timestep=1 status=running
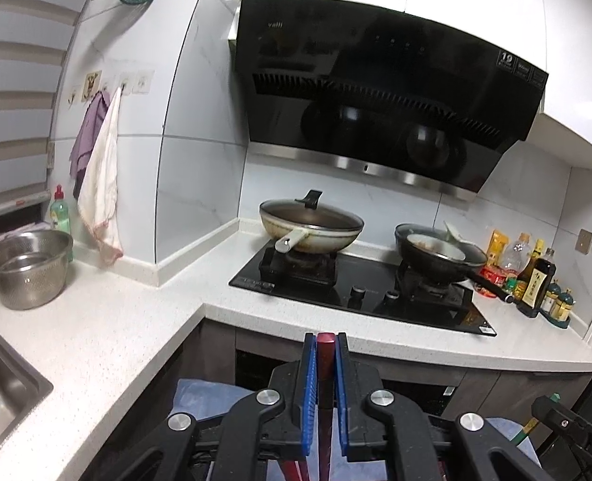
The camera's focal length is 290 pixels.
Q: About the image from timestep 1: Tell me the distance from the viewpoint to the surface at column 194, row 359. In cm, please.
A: Its depth is about 63.7 cm.
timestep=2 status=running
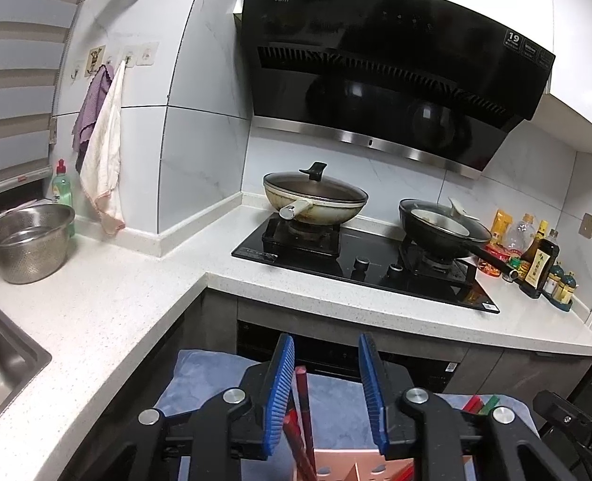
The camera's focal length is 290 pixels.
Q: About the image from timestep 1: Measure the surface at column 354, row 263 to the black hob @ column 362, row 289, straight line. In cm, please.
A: Roughly 30.4 cm.
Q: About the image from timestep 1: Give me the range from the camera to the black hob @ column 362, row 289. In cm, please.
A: Roughly 73.7 cm from the viewpoint.
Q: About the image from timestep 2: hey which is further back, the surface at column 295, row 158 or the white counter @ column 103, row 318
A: I'd go with the surface at column 295, row 158.
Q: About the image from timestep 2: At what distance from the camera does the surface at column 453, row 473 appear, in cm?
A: Roughly 4.3 cm from the viewpoint.
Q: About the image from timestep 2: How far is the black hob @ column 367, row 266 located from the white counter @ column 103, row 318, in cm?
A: Best guess: 62.3 cm.
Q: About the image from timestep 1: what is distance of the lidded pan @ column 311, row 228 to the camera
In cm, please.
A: Estimated at 75.7 cm.
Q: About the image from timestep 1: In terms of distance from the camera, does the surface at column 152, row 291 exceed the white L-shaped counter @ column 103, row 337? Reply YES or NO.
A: YES
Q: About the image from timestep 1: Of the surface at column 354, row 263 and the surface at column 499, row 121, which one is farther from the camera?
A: Probably the surface at column 354, row 263.
